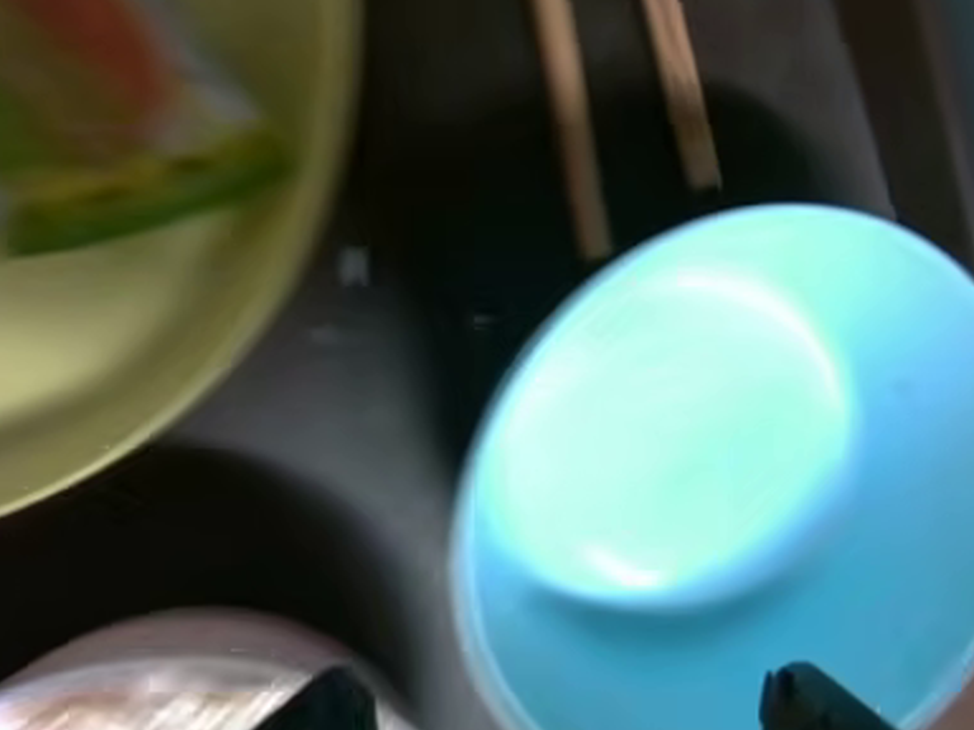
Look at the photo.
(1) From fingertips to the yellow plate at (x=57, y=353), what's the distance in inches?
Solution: 4.7
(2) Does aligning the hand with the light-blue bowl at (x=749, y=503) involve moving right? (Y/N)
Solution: Y
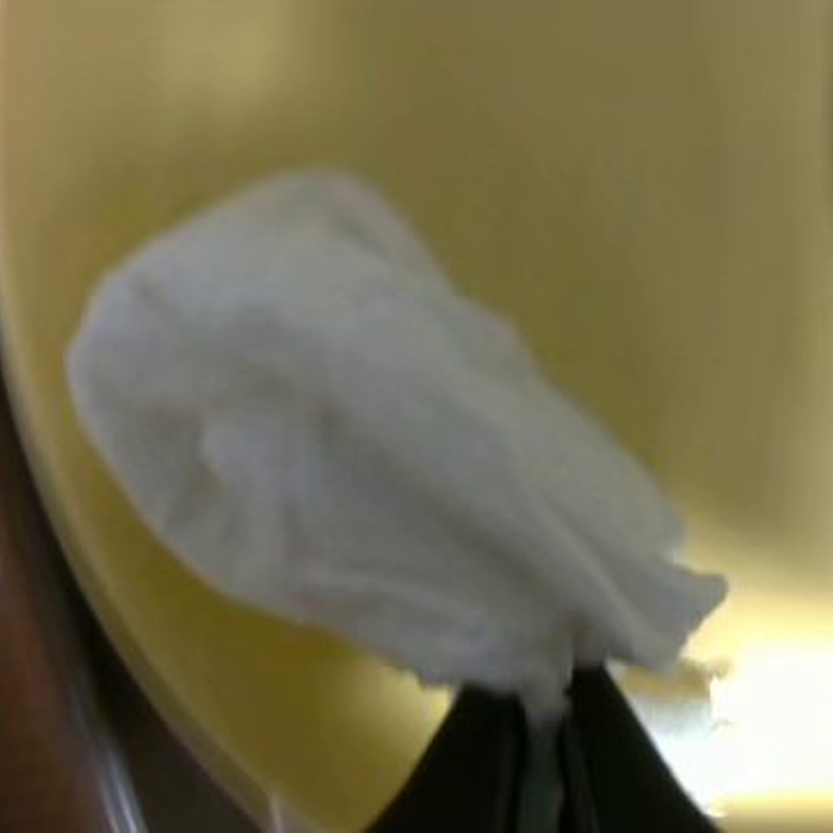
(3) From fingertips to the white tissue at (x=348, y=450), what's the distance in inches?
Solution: 1.5
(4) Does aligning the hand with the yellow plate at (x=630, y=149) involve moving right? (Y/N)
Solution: Y
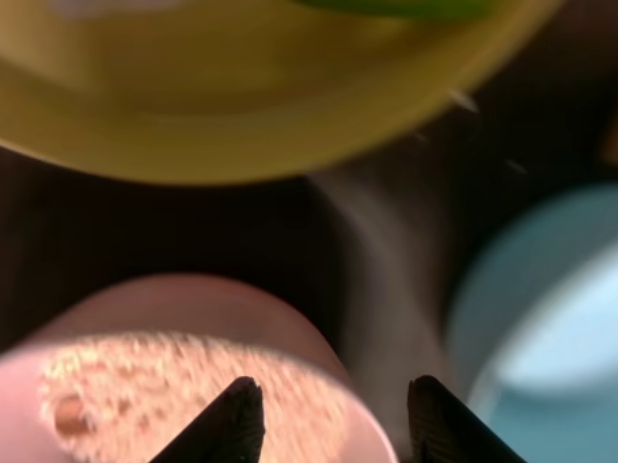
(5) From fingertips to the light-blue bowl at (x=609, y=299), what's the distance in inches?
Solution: 4.5
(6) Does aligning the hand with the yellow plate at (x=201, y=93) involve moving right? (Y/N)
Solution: N
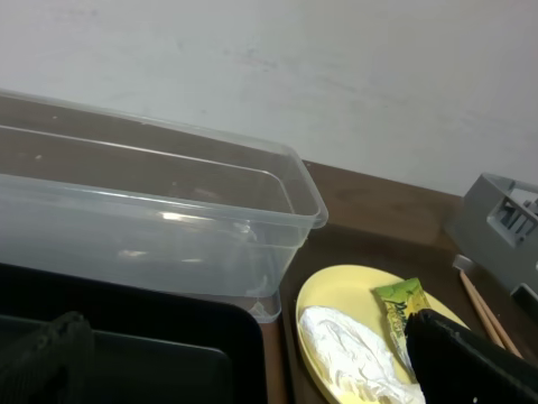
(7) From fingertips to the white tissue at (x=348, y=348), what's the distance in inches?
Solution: 8.3
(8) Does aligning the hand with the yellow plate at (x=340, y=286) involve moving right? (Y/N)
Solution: Y
